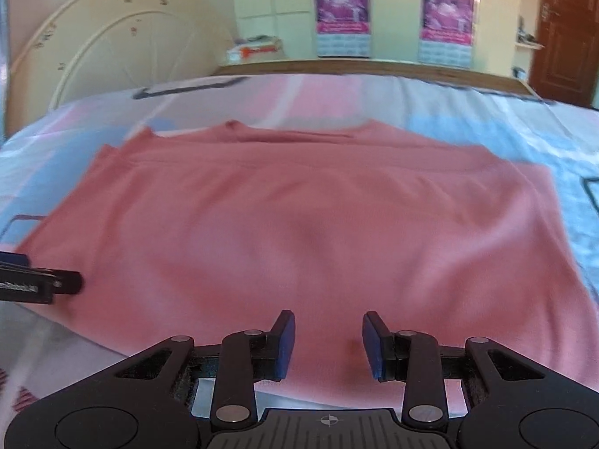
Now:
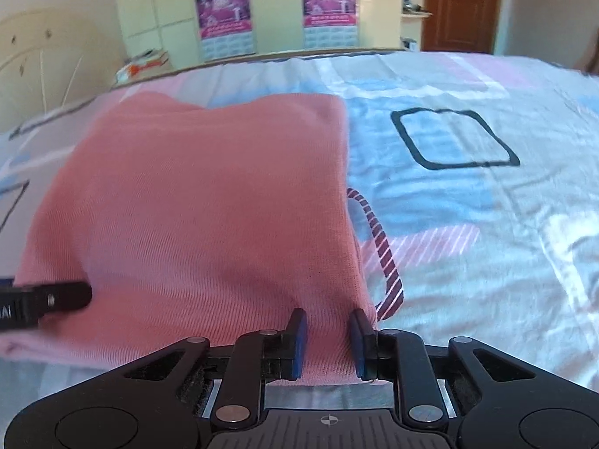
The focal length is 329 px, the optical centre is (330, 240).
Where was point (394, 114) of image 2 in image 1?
[582, 180]
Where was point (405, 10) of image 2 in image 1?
[519, 39]
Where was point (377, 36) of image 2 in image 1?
[491, 61]
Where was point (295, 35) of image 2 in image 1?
[411, 46]
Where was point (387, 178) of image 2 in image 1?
[593, 249]
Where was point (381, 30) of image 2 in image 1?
[495, 56]
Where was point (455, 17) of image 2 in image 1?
[563, 53]
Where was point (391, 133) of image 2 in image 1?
[585, 200]
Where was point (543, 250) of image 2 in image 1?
out of view
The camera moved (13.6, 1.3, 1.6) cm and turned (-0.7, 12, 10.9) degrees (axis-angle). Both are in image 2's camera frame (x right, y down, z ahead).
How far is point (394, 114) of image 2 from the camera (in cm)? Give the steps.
Match in image 1: (582, 180)
Lens distortion: too large to triangulate
Estimated depth ≈ 31.8 cm
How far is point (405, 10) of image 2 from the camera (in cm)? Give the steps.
Match in image 1: (519, 39)
Lens distortion: too large to triangulate
Estimated depth ≈ 214.9 cm
